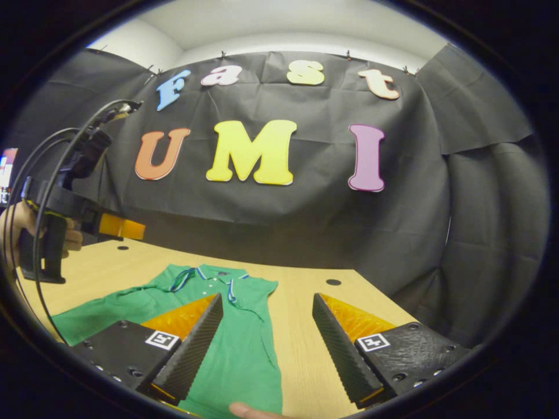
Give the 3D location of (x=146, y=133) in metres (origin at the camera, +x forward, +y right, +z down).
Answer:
(0.737, -0.713, -0.479)

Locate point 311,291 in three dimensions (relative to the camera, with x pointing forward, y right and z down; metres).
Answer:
(0.506, 0.100, 0.280)

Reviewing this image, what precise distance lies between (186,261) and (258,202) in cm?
37.9

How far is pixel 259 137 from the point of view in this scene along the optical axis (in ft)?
2.328

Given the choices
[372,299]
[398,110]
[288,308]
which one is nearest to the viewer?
[288,308]

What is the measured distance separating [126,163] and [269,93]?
84.3 cm

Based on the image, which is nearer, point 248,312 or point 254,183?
point 248,312

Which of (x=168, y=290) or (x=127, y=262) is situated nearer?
(x=168, y=290)

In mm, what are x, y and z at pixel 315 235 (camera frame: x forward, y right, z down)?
(696, 140, 114)

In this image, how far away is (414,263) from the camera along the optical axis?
0.614 metres

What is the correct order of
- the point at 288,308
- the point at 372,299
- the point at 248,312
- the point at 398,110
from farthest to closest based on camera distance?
the point at 398,110 > the point at 372,299 > the point at 288,308 > the point at 248,312

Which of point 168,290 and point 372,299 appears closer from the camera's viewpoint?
point 168,290

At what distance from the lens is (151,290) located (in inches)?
13.64

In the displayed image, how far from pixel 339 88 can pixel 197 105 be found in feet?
2.401

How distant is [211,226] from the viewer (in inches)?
27.54

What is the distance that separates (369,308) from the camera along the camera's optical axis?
0.392m

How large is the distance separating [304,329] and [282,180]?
1.823ft

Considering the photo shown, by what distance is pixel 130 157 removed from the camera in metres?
0.712

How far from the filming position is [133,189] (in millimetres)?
705

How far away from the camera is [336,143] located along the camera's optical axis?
67.9cm

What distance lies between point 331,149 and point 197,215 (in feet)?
1.990

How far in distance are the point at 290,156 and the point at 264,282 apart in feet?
1.703

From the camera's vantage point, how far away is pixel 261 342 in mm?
254
